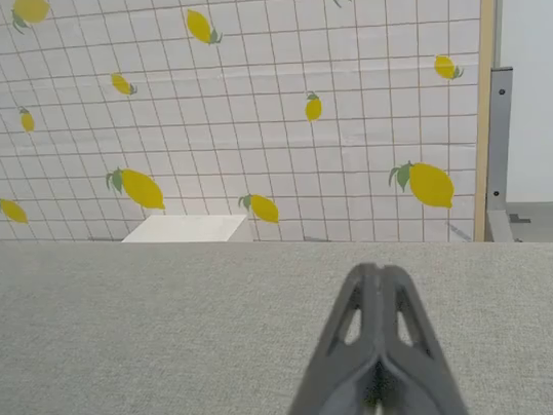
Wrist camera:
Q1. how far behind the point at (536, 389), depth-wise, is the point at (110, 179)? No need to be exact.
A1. 88 centimetres

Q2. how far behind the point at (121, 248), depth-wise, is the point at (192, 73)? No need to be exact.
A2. 44 centimetres

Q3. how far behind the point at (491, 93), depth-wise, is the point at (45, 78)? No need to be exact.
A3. 22 centimetres

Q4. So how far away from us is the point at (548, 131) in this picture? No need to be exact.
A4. 97 centimetres

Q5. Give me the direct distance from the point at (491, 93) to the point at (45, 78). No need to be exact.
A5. 84 centimetres

